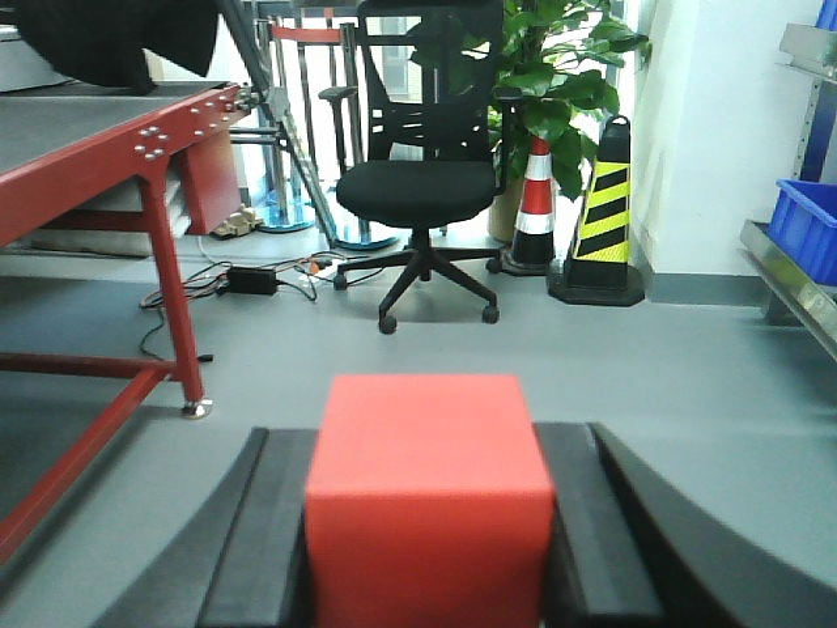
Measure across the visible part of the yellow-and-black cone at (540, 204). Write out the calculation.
True size ≈ 42.0 cm
Edges: (522, 274), (551, 166)
Size in the image = √((551 − 522)² + (274 − 166)²) = 112 px
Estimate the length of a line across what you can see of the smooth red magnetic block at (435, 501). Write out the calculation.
True size ≈ 3.4 cm
Edges: (306, 501), (553, 501)
Size in the image = 553 − 306 = 247 px
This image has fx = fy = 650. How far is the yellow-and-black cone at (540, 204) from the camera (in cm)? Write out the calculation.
Depth = focal length × true size ÷ size in the image = 650 × 42.0 ÷ 112 = 243.8 cm
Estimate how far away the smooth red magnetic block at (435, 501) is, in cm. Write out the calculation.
Depth = focal length × true size ÷ size in the image = 650 × 3.4 ÷ 247 = 8.9 cm
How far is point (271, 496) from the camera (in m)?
0.093
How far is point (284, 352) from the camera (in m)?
2.022
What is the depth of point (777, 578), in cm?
6.7
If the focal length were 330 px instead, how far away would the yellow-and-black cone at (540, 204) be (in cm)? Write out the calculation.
Depth = focal length × true size ÷ size in the image = 330 × 42.0 ÷ 112 = 123.8 cm
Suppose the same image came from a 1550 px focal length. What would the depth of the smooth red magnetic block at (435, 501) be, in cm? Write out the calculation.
Depth = focal length × true size ÷ size in the image = 1550 × 3.4 ÷ 247 = 21.3 cm
